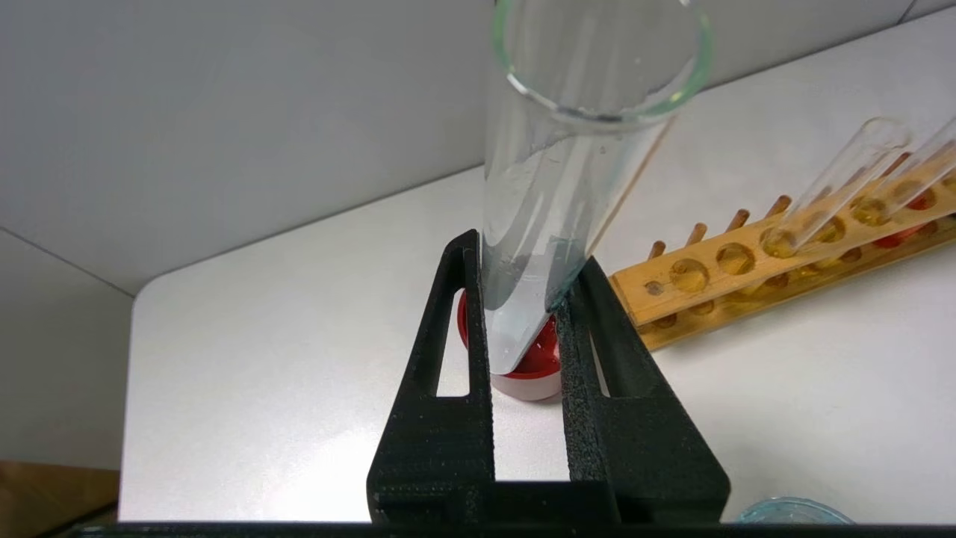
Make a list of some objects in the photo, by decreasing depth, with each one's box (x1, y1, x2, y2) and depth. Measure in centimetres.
glass test tube: [852, 117, 956, 226]; 28.9 cm
wooden test tube rack: [610, 176, 956, 350]; 28.9 cm
glass test tube: [762, 117, 911, 258]; 20.6 cm

